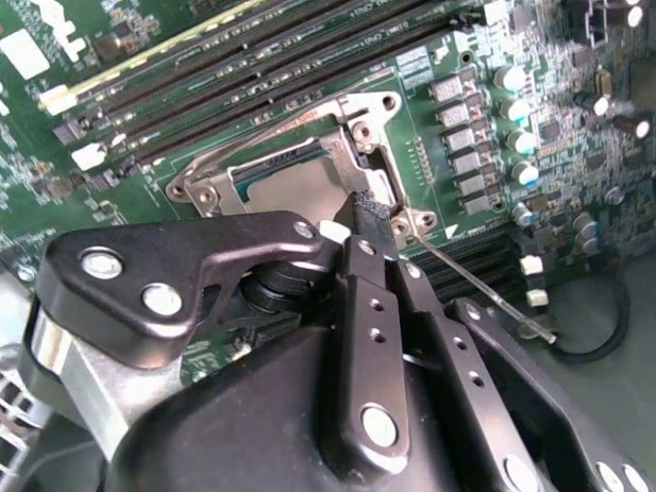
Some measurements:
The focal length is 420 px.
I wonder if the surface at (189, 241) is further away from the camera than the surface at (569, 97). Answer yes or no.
No.
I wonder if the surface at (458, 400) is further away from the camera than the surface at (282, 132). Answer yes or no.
No.
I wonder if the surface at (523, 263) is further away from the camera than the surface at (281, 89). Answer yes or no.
Yes.
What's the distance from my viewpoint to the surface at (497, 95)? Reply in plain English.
Somewhere near 16 centimetres.
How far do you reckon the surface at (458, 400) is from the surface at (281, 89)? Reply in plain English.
~12 centimetres
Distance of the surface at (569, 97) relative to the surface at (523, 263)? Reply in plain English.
Just about 7 centimetres.
